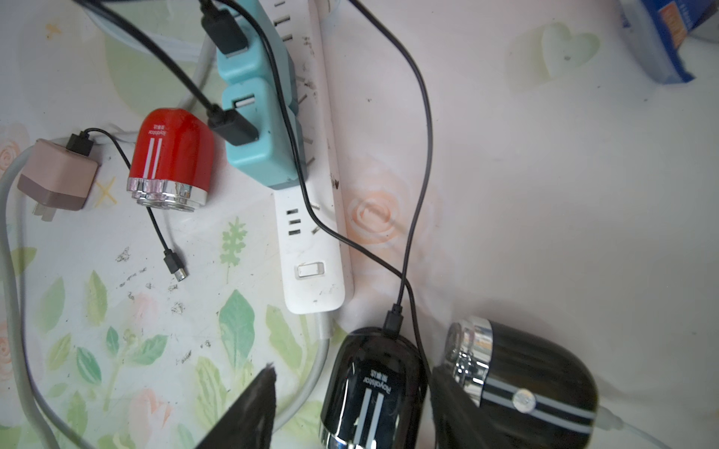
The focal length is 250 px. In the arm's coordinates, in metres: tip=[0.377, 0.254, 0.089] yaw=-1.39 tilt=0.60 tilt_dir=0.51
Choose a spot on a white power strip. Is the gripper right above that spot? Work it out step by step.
White power strip: pixel (311, 252)
Going straight down, the gripper lands at: (373, 337)
Error right in the picture ~ -0.039 m
Error up in the picture ~ 0.046 m
Picture right, in the arm's axes = (cos(yaw), sin(yaw)) = (cos(-1.39), sin(-1.39)) = (0.180, -0.984)
Picture up, in the arm's axes = (-sin(yaw), cos(yaw)) = (0.984, 0.180)
Move = error right * picture right + error up * picture up = -0.039 * (0.180, -0.984) + 0.046 * (0.984, 0.180) = (0.038, 0.047) m
New position = tip + move = (0.377, 0.254) + (0.038, 0.047) = (0.415, 0.301) m
Distance to move = sqrt(0.038**2 + 0.047**2) = 0.060 m
Lined up (within 0.02 m)? 0.060 >= 0.02, so no
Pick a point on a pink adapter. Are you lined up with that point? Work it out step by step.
Pink adapter: pixel (57, 178)
Going straight down, the gripper lands at: (373, 337)
Error right in the picture ~ -0.274 m
Error up in the picture ~ 0.105 m
Picture right, in the arm's axes = (cos(yaw), sin(yaw)) = (cos(-1.39), sin(-1.39)) = (0.180, -0.984)
Picture up, in the arm's axes = (-sin(yaw), cos(yaw)) = (0.984, 0.180)
Move = error right * picture right + error up * picture up = -0.274 * (0.180, -0.984) + 0.105 * (0.984, 0.180) = (0.054, 0.289) m
New position = tip + move = (0.377, 0.254) + (0.054, 0.289) = (0.431, 0.543) m
Distance to move = sqrt(0.054**2 + 0.289**2) = 0.294 m
Lined up (within 0.02 m)? 0.294 >= 0.02, so no
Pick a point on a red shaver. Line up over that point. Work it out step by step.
Red shaver: pixel (170, 155)
Going straight down, the gripper lands at: (373, 337)
Error right in the picture ~ -0.145 m
Error up in the picture ~ 0.111 m
Picture right, in the arm's axes = (cos(yaw), sin(yaw)) = (cos(-1.39), sin(-1.39)) = (0.180, -0.984)
Picture up, in the arm's axes = (-sin(yaw), cos(yaw)) = (0.984, 0.180)
Move = error right * picture right + error up * picture up = -0.145 * (0.180, -0.984) + 0.111 * (0.984, 0.180) = (0.083, 0.163) m
New position = tip + move = (0.377, 0.254) + (0.083, 0.163) = (0.460, 0.417) m
Distance to move = sqrt(0.083**2 + 0.163**2) = 0.183 m
Lined up before moving (within 0.02 m)? 0.183 >= 0.02, so no
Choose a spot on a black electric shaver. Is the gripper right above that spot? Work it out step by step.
Black electric shaver: pixel (374, 393)
Going straight down, the gripper lands at: (373, 337)
Error right in the picture ~ 0.001 m
Error up in the picture ~ -0.026 m
Picture right, in the arm's axes = (cos(yaw), sin(yaw)) = (cos(-1.39), sin(-1.39)) = (0.180, -0.984)
Picture up, in the arm's axes = (-sin(yaw), cos(yaw)) = (0.984, 0.180)
Move = error right * picture right + error up * picture up = 0.001 * (0.180, -0.984) + (-0.026) * (0.984, 0.180) = (-0.025, -0.006) m
New position = tip + move = (0.377, 0.254) + (-0.025, -0.006) = (0.352, 0.248) m
Distance to move = sqrt((-0.025)**2 + (-0.006)**2) = 0.026 m
Lined up (within 0.02 m)? 0.026 >= 0.02, so no
